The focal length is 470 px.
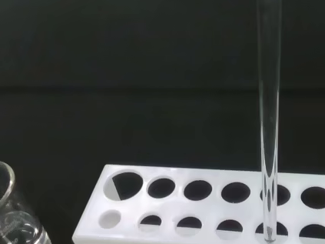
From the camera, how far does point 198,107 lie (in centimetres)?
55.7

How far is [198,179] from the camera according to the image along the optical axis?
351mm

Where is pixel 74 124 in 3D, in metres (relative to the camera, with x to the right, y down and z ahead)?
(-0.106, 0.003, 0.576)

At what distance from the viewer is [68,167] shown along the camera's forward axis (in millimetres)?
521

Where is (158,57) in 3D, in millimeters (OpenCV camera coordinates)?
(-6, -89, 655)

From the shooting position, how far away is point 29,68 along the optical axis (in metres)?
0.69

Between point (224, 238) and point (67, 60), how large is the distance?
0.46m

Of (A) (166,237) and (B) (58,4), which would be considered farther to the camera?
(B) (58,4)

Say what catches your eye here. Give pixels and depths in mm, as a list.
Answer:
- white test tube rack (256, 239): 303 mm

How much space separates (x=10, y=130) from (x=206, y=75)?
0.25 metres

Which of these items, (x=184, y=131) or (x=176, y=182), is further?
(x=184, y=131)

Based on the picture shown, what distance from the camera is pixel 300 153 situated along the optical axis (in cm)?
47.3

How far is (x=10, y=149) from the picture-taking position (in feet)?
1.84

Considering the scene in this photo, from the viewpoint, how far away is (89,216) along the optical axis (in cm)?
34.6

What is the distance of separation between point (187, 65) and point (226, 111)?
11.3 centimetres

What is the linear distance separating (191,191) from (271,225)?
7.1 centimetres

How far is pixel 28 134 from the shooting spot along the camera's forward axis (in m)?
0.58

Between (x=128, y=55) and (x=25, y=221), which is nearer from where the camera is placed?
(x=25, y=221)
